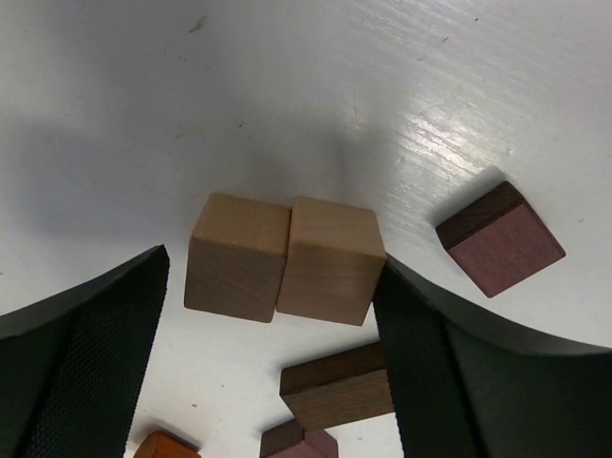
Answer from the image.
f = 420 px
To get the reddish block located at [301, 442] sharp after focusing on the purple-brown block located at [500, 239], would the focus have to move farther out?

yes

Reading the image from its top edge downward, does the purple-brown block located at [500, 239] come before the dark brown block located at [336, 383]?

yes

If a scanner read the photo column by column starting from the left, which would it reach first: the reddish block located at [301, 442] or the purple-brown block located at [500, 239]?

the reddish block

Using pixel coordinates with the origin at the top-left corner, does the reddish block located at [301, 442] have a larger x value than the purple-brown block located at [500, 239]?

no

